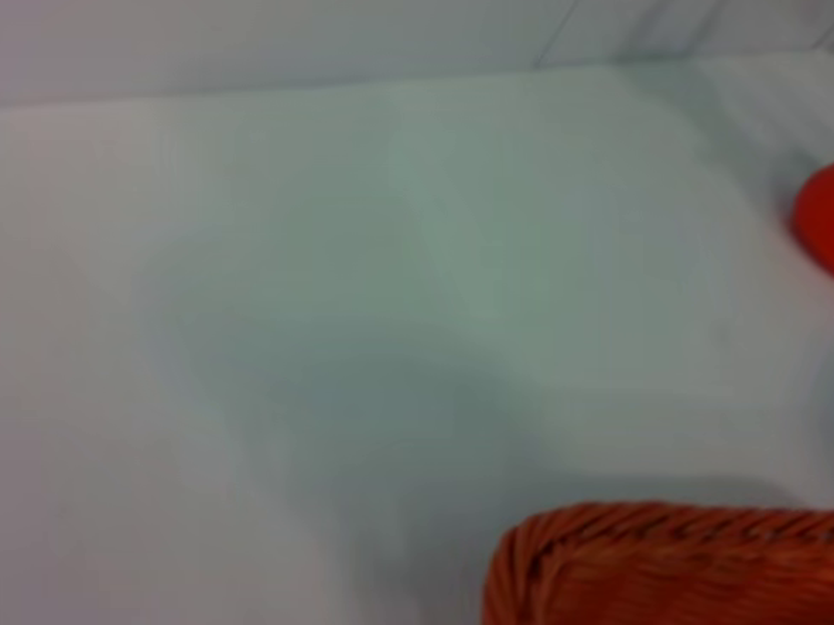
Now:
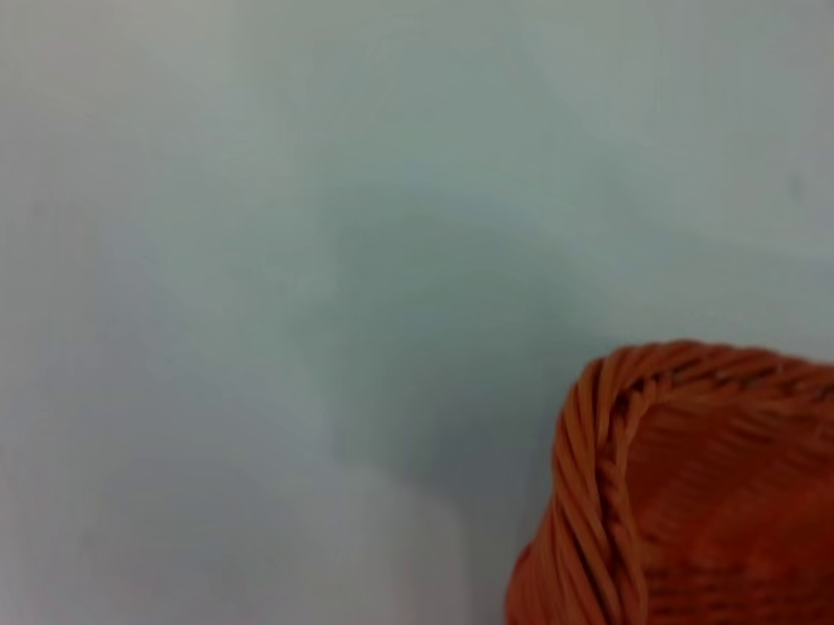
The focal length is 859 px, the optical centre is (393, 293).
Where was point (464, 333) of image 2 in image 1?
[449, 454]
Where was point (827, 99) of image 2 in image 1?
[756, 244]
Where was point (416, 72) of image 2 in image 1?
[397, 221]
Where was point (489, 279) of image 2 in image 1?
[470, 404]
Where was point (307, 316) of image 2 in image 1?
[307, 439]
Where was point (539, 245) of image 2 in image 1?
[512, 373]
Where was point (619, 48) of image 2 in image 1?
[572, 200]
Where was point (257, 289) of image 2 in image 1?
[262, 414]
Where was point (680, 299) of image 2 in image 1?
[641, 422]
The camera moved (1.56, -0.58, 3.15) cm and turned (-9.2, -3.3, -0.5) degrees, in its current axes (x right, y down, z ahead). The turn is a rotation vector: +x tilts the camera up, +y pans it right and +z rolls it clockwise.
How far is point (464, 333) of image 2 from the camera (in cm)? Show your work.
Match in image 1: (449, 454)
Lens distortion: small
Corrected for the turn = (449, 454) rotated by (9.2, 3.3, 0.5) degrees = (497, 315)
Disparity in x = 497 - 464 = 33 px
Pixels from centre = 497 - 393 = 104 px
Depth = (focal length × move right - pixels from centre × move ahead) / disparity = (859 × 1.56 - 104 × 3.15) / 33 = (1340.04 - 327.6) / 33 = 1012.44 / 33 = 30.7 cm
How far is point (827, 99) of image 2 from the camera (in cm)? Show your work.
Match in image 1: (756, 244)
Lens distortion: small
Corrected for the turn = (756, 244) rotated by (9.2, 3.3, 0.5) degrees = (826, 103)
Disparity in y = 103 - 99 = 4 px, too small to triangulate
Depth by eye ≈ 45.6 cm
